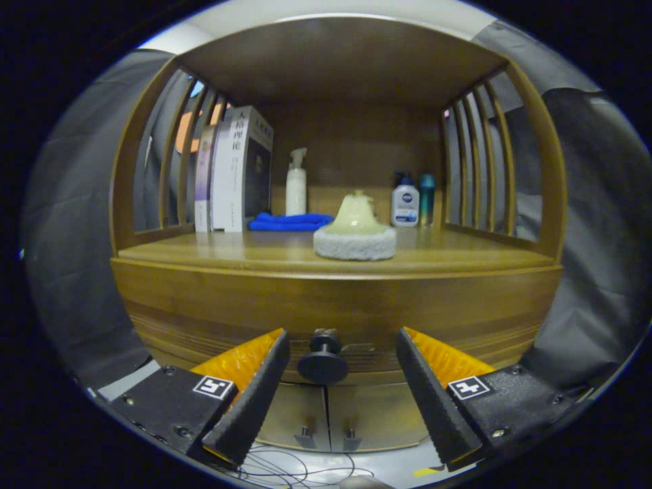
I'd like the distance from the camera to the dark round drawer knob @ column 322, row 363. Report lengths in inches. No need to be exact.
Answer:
5 inches
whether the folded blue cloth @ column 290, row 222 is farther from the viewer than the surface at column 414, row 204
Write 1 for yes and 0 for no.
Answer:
0
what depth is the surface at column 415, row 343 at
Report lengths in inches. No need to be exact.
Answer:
5 inches
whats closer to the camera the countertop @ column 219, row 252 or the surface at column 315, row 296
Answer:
the surface at column 315, row 296
